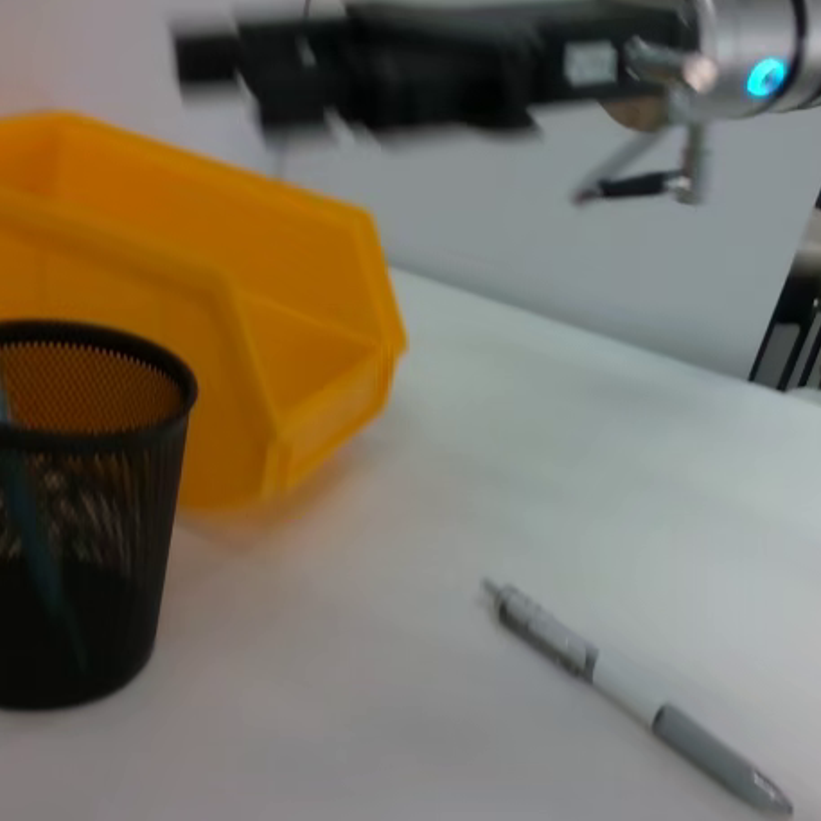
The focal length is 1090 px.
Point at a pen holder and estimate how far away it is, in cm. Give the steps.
Position in the image: (97, 397)
Edges: (53, 707), (62, 324)
Span in the image = √((62 − 53)² + (707 − 324)²) = 383 px
Actual span ≈ 12.7 cm
Distance from the camera = focal length × actual span / span in the image = 1090 × 12.7 / 383 = 36.1 cm
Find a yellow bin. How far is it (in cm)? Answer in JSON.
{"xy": [97, 223], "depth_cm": 43.8}
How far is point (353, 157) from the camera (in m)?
0.870
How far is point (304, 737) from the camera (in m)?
0.373
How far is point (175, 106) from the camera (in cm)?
70.4
